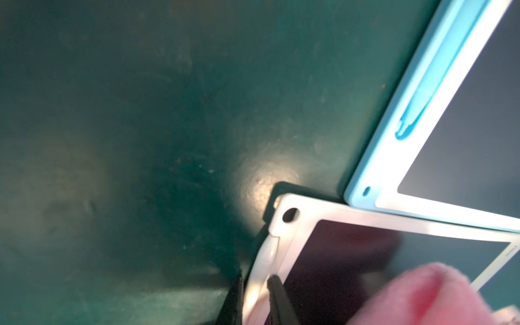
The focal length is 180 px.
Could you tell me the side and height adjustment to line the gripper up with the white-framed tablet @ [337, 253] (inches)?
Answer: right: 1.7, up: 0.1
